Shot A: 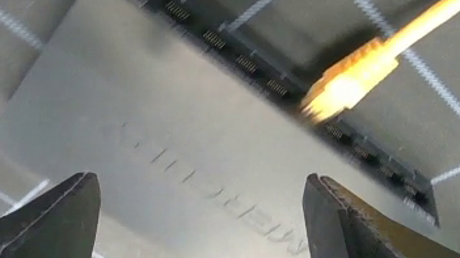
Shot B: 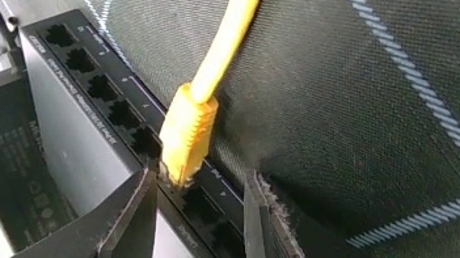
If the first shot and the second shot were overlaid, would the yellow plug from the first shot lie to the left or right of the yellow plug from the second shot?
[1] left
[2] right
2
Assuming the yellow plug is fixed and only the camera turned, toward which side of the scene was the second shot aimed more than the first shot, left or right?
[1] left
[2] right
2
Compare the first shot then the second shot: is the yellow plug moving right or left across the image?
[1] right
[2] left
2
